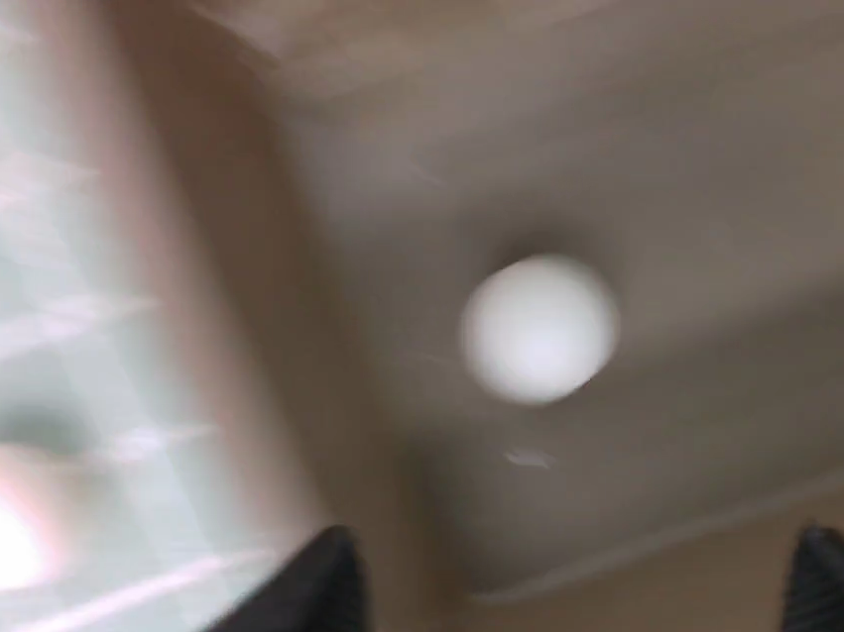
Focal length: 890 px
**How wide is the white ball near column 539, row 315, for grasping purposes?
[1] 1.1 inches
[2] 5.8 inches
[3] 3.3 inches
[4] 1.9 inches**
[4]

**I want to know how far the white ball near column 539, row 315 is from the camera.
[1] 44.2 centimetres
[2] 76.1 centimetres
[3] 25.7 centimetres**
[3]

